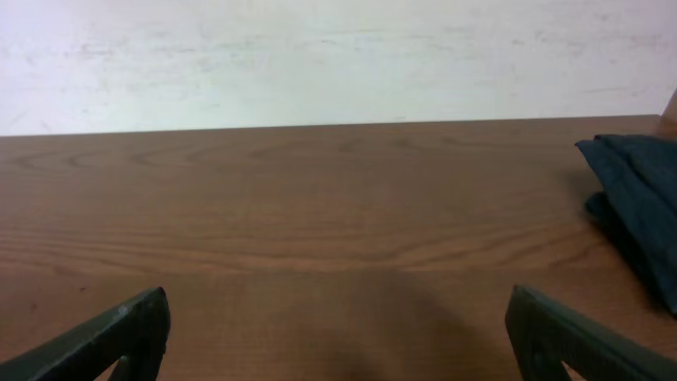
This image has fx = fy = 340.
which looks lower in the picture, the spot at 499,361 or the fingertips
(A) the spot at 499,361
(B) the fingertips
A
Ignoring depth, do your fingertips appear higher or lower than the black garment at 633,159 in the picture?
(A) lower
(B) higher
A
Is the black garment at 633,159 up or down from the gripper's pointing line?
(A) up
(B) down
B
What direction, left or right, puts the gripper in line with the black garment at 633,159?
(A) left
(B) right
B
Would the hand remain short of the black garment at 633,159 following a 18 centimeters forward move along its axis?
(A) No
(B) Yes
B
